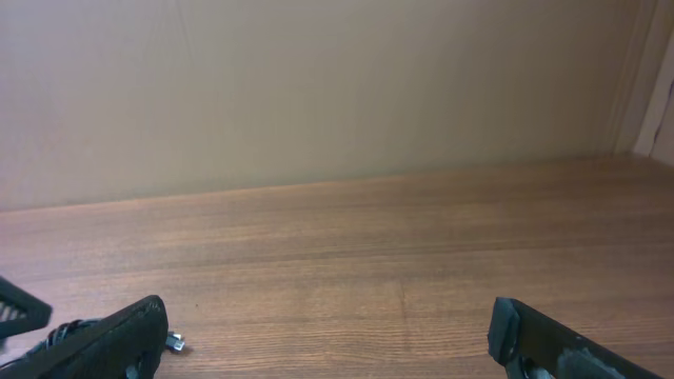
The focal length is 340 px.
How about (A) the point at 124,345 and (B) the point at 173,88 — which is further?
(B) the point at 173,88

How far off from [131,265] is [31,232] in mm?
272

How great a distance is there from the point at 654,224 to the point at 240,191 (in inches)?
23.72

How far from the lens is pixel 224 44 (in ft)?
1.777

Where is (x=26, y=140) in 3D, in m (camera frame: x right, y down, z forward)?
(-0.556, -0.088, 0.613)

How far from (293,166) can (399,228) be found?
0.256 meters

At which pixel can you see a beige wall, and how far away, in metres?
(337, 84), 0.568 metres

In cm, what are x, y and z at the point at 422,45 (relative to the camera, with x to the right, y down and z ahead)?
(14.2, -22.8, 54.1)

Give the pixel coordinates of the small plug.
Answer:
(175, 340)

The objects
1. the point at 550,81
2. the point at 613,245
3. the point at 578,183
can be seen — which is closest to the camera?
the point at 613,245

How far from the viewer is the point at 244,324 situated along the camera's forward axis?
338mm

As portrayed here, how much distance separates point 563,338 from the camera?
70 millimetres

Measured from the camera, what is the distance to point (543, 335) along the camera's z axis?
75 mm

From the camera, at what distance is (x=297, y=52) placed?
54.6 cm

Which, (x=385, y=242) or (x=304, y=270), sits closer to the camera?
(x=304, y=270)

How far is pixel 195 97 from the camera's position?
0.578 meters

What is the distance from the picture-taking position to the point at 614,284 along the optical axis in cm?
33.2

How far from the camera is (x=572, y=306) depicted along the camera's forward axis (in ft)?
1.030

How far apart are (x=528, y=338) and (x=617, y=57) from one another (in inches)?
26.33
